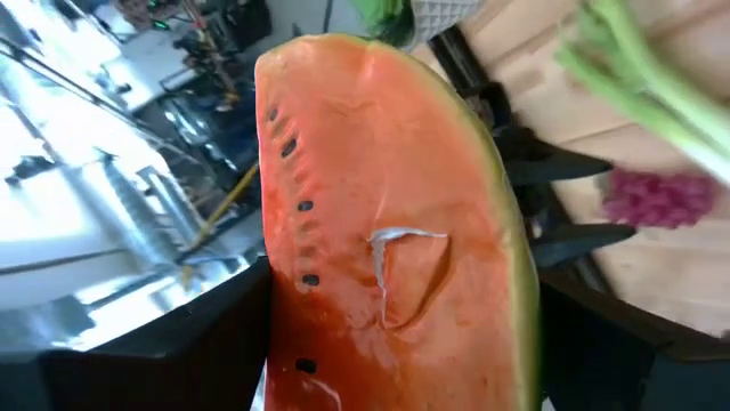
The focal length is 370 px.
### Estimate the real-world distance between the slice at column 388, row 217 and the spot at pixel column 428, row 270. Give it in inches. Answer in JSON.
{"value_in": 0.6}

### Work out how far the slice at column 388, row 217 is from the camera's viewpoint. Give it in inches. Answer in JSON.
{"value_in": 3.3}

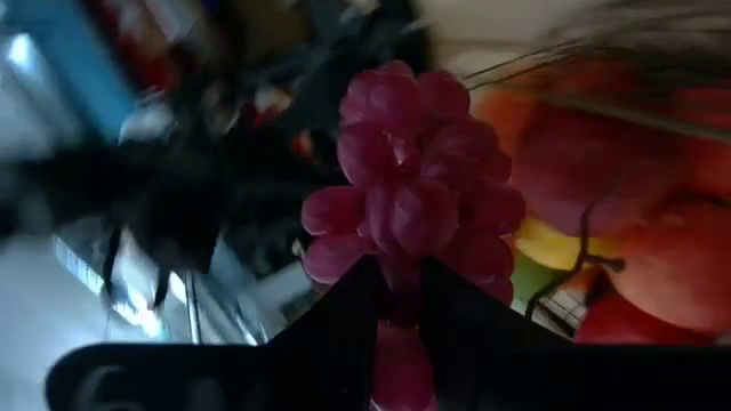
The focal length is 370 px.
### Estimate the real-world distance between the purple grapes at column 414, row 194 and the spot at pixel column 45, row 275. Give it in inches. Answer in JSON.
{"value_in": 147.8}

### Work out how far the purple grapes at column 414, row 194 is from the camera's viewpoint. Give it in inches. Answer in JSON.
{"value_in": 4.0}

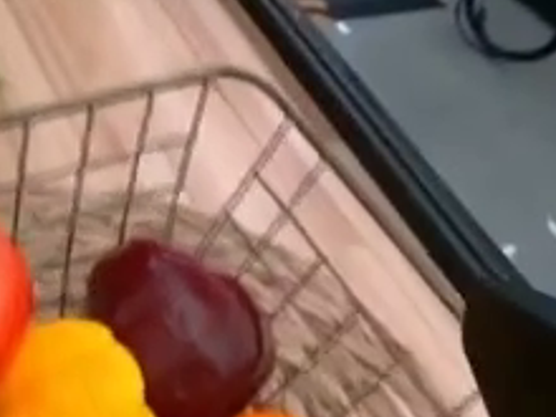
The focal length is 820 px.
### Estimate the real-world distance between the spot at pixel column 74, row 157 and the spot at pixel column 59, row 294. Give it in inches. Answer in JSON.
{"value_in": 3.9}

### Work out how far the spot at pixel column 74, row 157 is from the camera's viewpoint. Give it in inches. Answer in JSON.
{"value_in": 18.5}

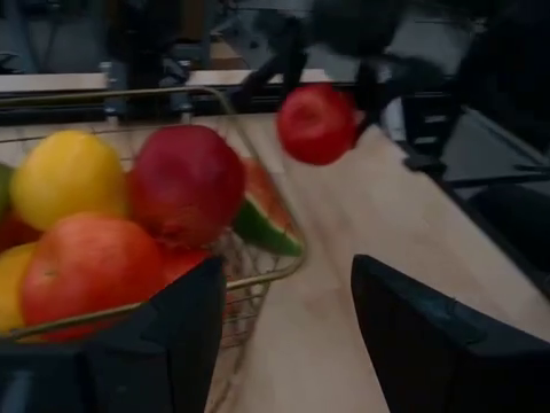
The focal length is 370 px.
### Estimate the real-world distance between the spot at pixel column 13, row 184 and the apple at column 316, row 122. Give it in inches. Answer in JSON.
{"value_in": 9.9}

### Work out how far the spot at pixel column 245, row 306 is from the camera's viewpoint. Give it in inches. Answer in JSON.
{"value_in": 12.5}

